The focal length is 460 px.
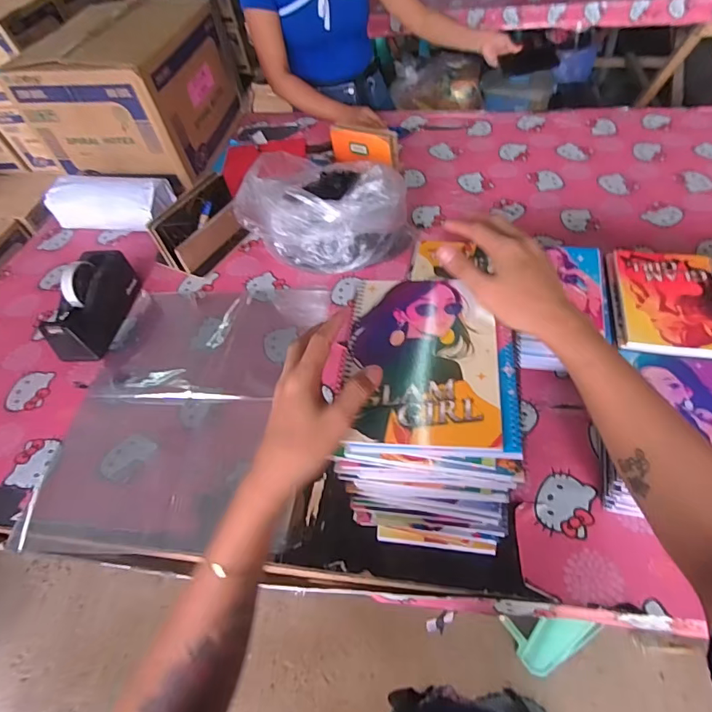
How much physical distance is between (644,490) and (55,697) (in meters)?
1.740

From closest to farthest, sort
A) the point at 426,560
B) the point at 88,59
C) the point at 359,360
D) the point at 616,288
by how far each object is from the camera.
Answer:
the point at 359,360 → the point at 426,560 → the point at 616,288 → the point at 88,59

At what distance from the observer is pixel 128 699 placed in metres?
0.354

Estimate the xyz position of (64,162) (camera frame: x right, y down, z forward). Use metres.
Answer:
(-0.722, -0.485, 1.184)

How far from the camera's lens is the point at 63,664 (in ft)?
4.724

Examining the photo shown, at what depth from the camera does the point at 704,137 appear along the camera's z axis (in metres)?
1.063

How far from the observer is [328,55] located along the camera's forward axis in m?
1.294

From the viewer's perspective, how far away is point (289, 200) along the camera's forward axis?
82.1 centimetres

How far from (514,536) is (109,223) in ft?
3.565

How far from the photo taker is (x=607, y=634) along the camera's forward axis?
121.5 cm

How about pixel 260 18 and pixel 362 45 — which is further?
pixel 362 45

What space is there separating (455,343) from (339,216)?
45.1 centimetres

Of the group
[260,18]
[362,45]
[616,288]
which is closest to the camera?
[616,288]

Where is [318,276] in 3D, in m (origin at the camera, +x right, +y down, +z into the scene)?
(-0.073, -0.161, 0.921)

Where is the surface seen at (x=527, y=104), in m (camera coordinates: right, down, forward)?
(0.873, -1.274, 2.190)

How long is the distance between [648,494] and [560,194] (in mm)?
849

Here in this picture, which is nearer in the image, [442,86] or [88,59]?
[88,59]

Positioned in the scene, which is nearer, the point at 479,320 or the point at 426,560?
the point at 479,320

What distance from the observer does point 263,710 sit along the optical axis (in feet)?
4.217

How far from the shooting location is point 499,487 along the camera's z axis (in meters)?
0.421

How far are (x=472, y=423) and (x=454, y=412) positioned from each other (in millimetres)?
19

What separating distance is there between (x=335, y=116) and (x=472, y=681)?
5.316ft

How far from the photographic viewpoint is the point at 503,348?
43.4 centimetres
